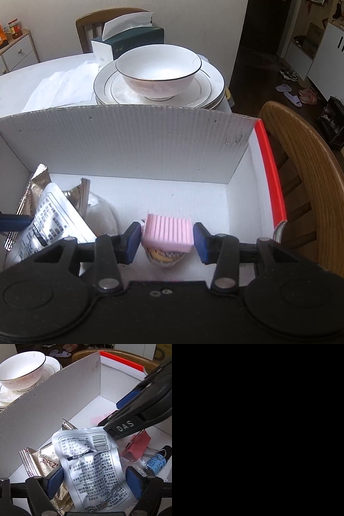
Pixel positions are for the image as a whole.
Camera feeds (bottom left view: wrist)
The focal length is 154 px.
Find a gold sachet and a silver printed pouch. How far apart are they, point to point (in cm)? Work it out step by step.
Gold sachet: pixel (41, 460), depth: about 15.9 cm
Silver printed pouch: pixel (94, 466), depth: about 14.1 cm
Offset in the image plane: about 5.8 cm
Depth offset = 15.9 - 14.1 = 1.8 cm
Distance = sqrt(offset in the image plane^2 + depth offset^2) = sqrt(5.8^2 + 1.8^2) = 6.1 cm
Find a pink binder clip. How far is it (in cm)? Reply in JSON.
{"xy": [137, 443], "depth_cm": 22.6}
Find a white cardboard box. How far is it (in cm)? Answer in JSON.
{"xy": [55, 402], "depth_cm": 23.4}
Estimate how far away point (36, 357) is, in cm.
29.4
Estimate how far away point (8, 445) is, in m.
0.191
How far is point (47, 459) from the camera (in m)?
0.158
